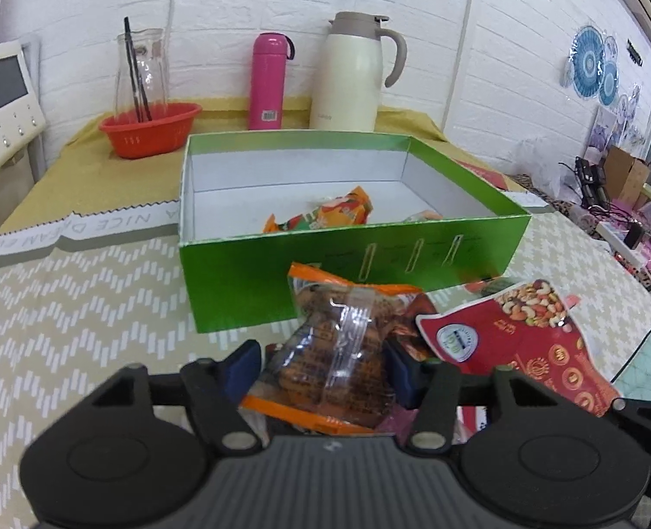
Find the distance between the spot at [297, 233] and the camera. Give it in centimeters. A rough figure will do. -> 17 cm
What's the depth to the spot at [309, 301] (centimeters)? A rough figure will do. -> 15 cm
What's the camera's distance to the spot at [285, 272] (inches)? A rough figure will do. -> 7 in
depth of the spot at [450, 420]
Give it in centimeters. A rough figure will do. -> 6 cm
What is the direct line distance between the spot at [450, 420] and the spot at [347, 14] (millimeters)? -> 626 mm
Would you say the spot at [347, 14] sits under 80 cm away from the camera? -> yep
